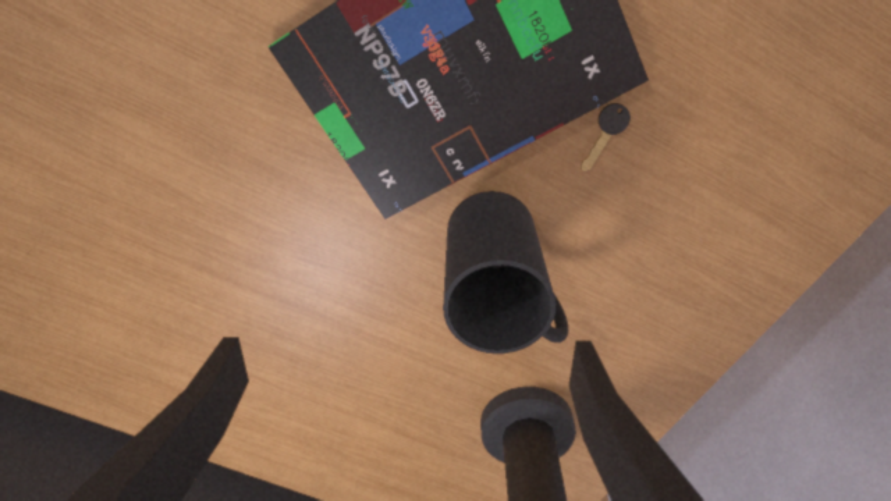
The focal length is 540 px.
Measured sideways from the fingers, the position of the mug is 1.9in to the right.
To face the book head-on, the hand should translate 0.5in to the right and 0.6in up.
Aiming the tool tip at point (x=286, y=429) without moving forward requires 6.0in to the left and 12.9in down.
